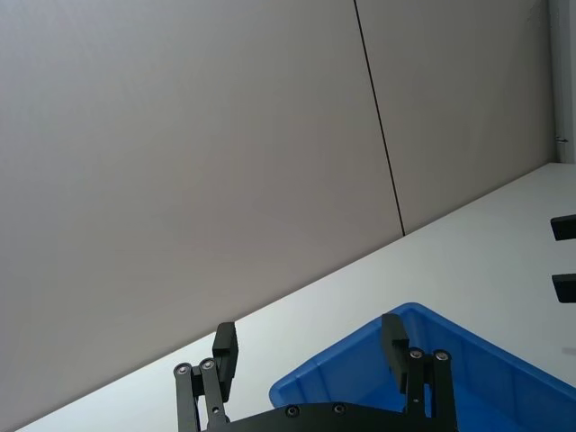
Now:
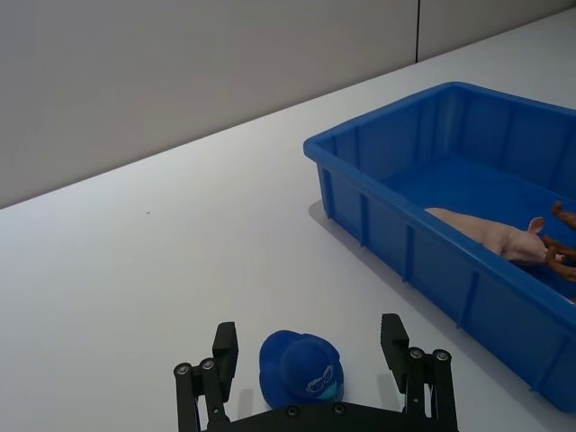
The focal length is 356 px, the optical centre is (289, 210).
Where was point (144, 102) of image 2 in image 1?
[154, 311]
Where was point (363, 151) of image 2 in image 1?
[330, 383]
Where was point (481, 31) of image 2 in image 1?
[461, 197]
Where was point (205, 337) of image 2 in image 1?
out of view
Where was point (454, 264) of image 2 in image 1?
out of view
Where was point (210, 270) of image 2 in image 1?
out of view
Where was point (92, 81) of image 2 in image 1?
[110, 303]
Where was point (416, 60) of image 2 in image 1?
[403, 233]
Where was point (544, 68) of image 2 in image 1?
[517, 245]
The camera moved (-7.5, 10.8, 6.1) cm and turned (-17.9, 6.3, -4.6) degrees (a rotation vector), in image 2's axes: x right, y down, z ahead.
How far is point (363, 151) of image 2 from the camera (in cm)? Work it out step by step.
Same point in image 1: (330, 383)
Lens distortion: small
With the camera's turn undone = (330, 383) rotated by (17.9, -6.3, 4.6) degrees = (280, 261)
Disparity in y = 261 − 151 = 110 px
Pixels from centre = 261 − 210 = 51 px
Depth = (focal length × move down − pixels from centre × move ahead) ÷ disparity = (356 × 10.8 − 51 × 6.1) ÷ 110 = (3844.8 − 311.1) ÷ 110 = 3533.7 ÷ 110 = 32.1 cm
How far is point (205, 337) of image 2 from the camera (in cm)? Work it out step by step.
Same point in image 1: out of view, so can't triangulate
Estimated depth ≈ 24.8 cm
